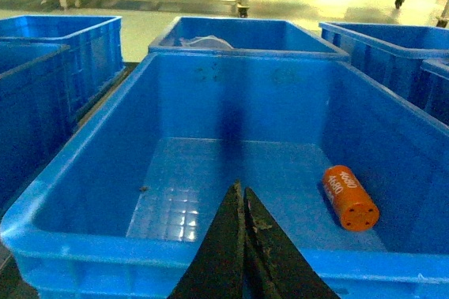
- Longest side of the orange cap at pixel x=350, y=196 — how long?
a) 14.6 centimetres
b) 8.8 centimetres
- b
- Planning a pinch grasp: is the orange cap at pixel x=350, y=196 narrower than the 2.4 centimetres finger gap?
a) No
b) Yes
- a
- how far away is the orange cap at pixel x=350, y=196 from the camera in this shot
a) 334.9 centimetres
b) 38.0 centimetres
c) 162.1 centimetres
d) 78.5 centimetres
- b
